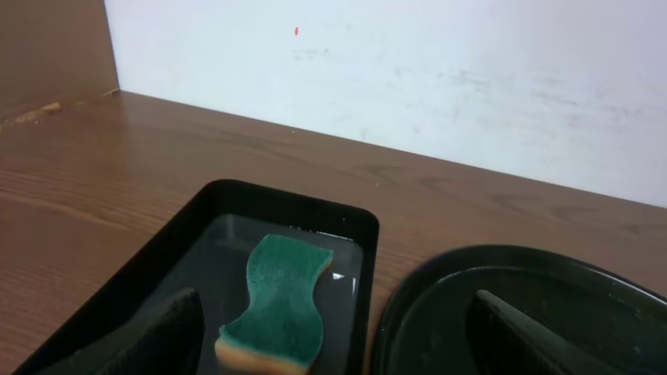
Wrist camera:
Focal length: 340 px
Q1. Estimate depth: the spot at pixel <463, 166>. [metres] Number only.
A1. 0.595

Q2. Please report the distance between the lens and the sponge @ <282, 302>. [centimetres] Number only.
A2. 26.0

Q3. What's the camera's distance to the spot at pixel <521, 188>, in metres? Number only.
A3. 0.555

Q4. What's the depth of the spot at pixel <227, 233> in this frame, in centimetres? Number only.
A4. 35.9

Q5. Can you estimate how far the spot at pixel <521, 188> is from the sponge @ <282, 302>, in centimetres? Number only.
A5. 46.3

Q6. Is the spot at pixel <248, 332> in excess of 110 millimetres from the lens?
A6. Yep

